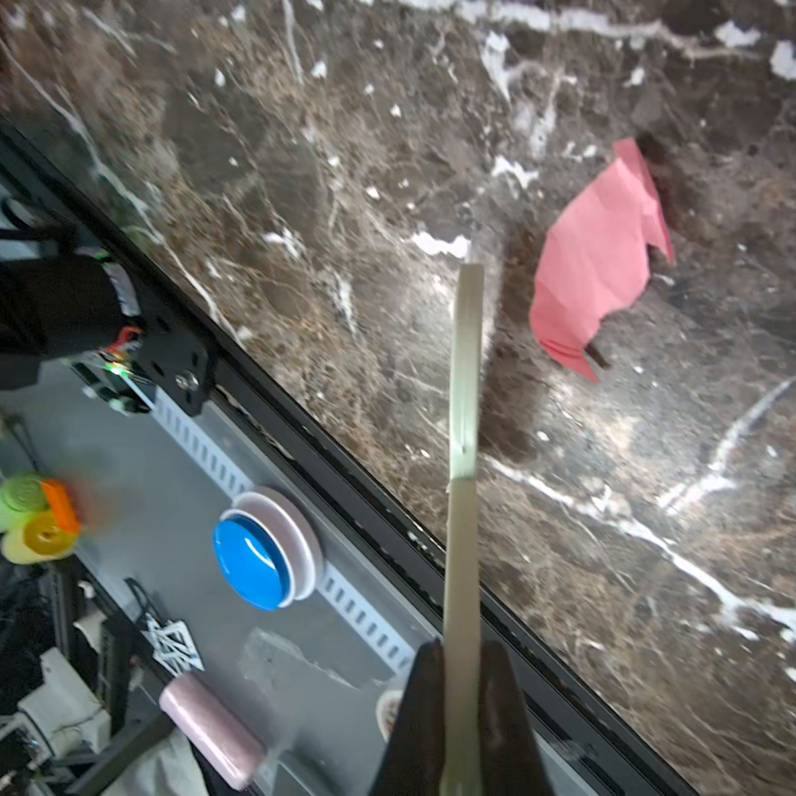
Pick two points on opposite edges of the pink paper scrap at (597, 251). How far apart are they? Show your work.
Actual span ≈ 4.1 cm
Endpoints: (553, 224), (646, 282)
Span in pixels = √((646 - 553)² + (282 - 224)²) = 110 px
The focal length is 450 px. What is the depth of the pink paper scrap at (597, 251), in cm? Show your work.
Distance from the camera = focal length · actual span / span in pixels = 450 · 4.1 / 110 = 16.8 cm
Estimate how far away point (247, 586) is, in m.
0.323
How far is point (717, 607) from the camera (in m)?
0.201
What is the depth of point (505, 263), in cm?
19.6
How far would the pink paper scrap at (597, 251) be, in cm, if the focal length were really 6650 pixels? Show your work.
Distance from the camera = focal length · actual span / span in pixels = 6650 · 4.1 / 110 = 247.9 cm
